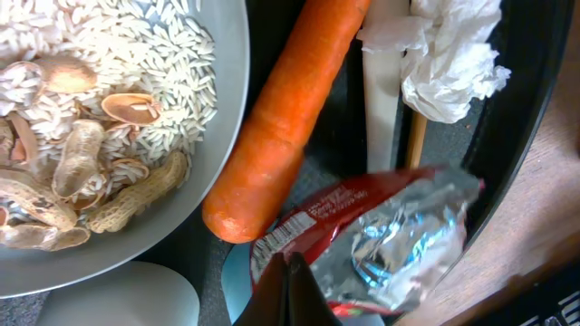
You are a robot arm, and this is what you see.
**Question:** Tell me the end-effector-frame translation to the crumpled napkin @ (450, 54).
A) right 68 millimetres; up 60 millimetres; forward 59 millimetres
B) left 68 millimetres; up 60 millimetres; forward 59 millimetres
C) right 68 millimetres; down 60 millimetres; forward 59 millimetres
D) left 68 millimetres; down 60 millimetres; forward 59 millimetres
**Answer:** A

**Question:** The wooden chopstick @ (416, 140): lateral and vertical shift needed to align the TCP?
A) left 70 millimetres; up 12 millimetres
B) right 70 millimetres; up 12 millimetres
**Answer:** B

**Question:** What is the Euclidean distance from the gripper fingertips to the round black tray @ (520, 90)?
A) 162 millimetres
B) 390 millimetres
C) 606 millimetres
D) 251 millimetres
**Answer:** A

**Question:** What distance along the pointing axis separates the jaws from the wooden chopstick @ (416, 140)?
A) 81 millimetres
B) 149 millimetres
**Answer:** A

**Question:** Figure out the three-component gripper-frame offset to the red wrapper @ (380, 230).
A) left 34 millimetres; up 4 millimetres; forward 15 millimetres
B) right 34 millimetres; up 4 millimetres; forward 15 millimetres
**Answer:** B

